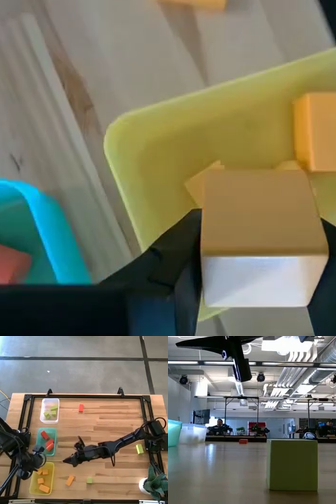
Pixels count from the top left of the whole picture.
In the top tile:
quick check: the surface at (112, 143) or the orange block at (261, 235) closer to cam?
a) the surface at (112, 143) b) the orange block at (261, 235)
b
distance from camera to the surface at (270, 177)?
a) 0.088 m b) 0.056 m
a
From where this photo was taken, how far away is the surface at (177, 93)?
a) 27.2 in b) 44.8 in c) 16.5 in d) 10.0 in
d
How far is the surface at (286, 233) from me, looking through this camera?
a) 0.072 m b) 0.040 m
a
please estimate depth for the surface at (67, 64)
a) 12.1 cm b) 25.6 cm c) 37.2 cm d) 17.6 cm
b
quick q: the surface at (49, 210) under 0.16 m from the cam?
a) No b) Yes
a
